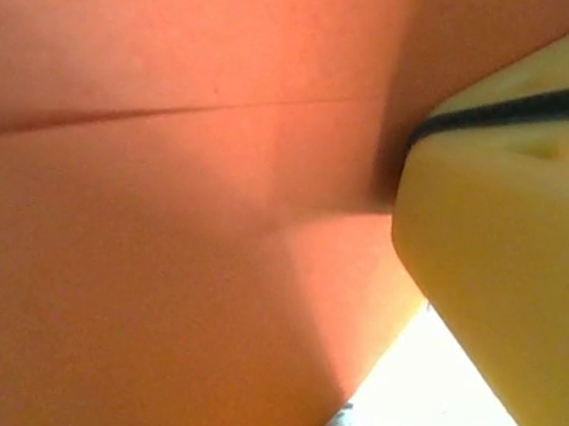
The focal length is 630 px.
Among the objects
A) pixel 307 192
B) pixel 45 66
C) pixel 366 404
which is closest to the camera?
pixel 45 66

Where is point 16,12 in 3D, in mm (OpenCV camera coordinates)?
(-18, -14, 45)

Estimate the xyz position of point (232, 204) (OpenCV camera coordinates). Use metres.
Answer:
(-0.005, -0.001, 0.062)

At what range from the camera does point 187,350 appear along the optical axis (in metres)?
0.066

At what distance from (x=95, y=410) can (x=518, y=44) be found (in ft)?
0.218

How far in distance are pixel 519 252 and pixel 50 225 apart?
4.1cm

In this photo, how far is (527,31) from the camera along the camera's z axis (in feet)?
0.263

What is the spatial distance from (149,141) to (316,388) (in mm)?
45

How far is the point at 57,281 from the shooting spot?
54 millimetres

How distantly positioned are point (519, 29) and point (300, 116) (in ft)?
0.117

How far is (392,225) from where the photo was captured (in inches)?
2.88

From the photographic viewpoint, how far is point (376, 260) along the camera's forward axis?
0.080 metres

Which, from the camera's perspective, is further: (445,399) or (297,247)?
(445,399)

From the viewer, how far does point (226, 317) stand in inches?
2.67

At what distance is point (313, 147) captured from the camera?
0.066 m

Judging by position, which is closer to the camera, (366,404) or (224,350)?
(224,350)

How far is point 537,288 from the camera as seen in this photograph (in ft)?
0.183

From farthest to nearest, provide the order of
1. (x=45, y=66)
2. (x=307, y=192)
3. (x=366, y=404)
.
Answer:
(x=366, y=404) > (x=307, y=192) > (x=45, y=66)

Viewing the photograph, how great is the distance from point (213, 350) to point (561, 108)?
0.046 meters

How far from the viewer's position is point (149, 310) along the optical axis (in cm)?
6.1

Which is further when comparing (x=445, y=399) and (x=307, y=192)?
(x=445, y=399)

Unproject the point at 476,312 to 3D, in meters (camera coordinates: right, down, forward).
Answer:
(0.020, 0.010, 0.063)

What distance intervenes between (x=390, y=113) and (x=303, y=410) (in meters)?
0.041
